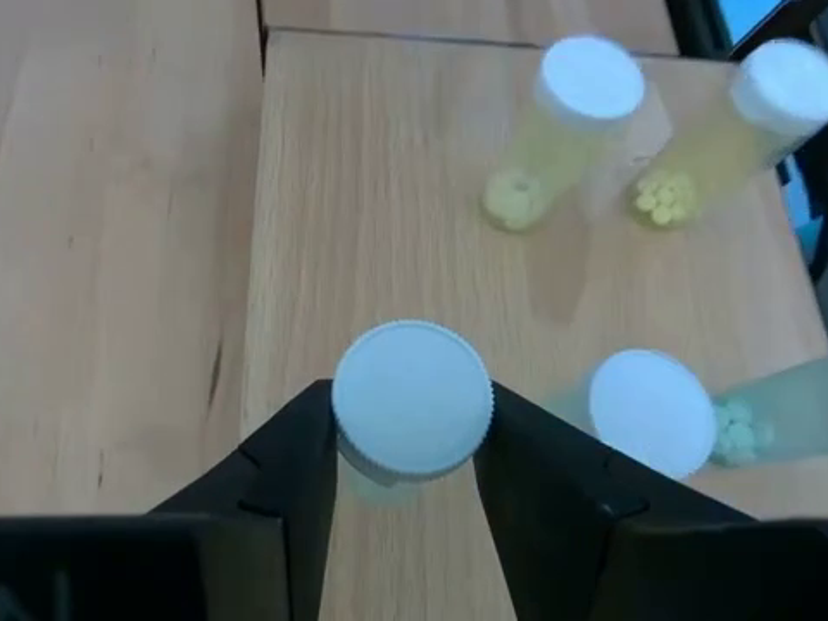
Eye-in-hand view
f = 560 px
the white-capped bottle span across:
2.6 cm
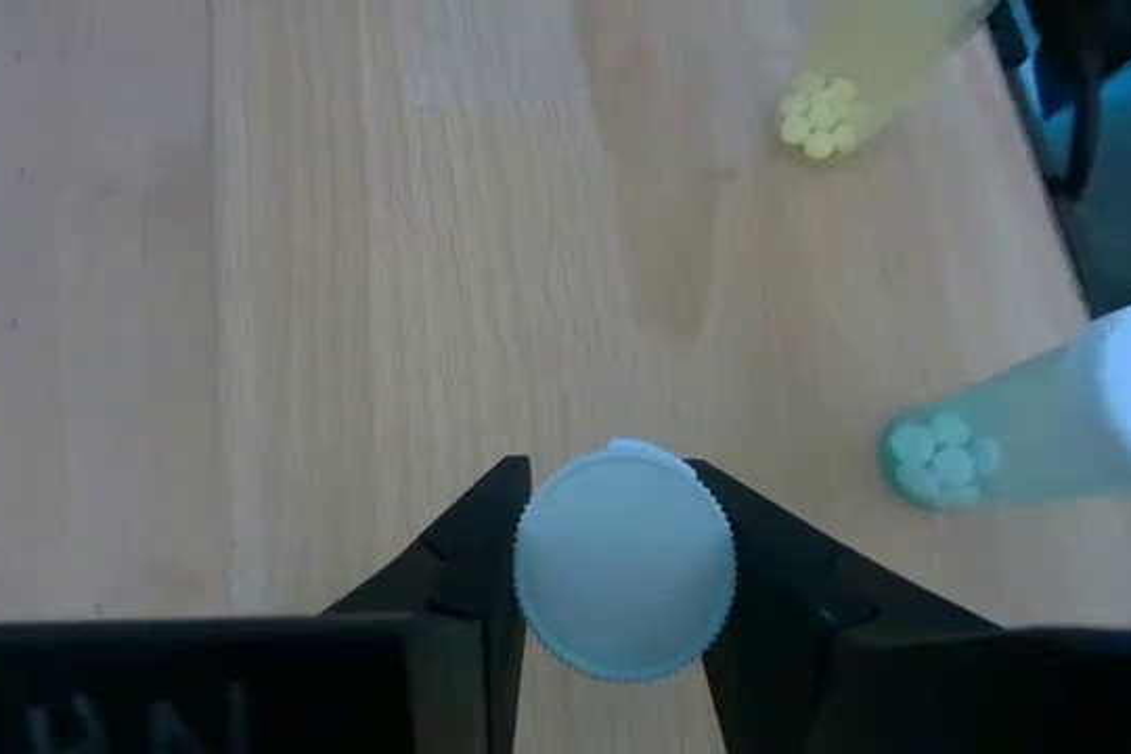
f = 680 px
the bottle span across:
2.6 cm
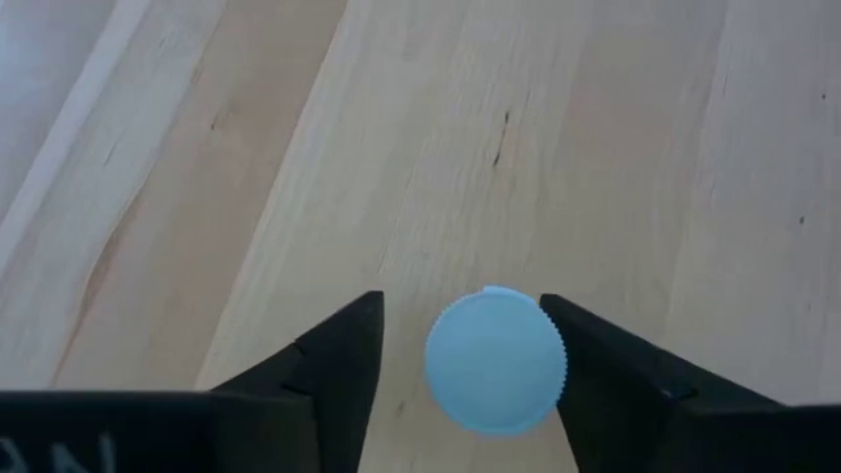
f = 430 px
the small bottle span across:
2.6 cm
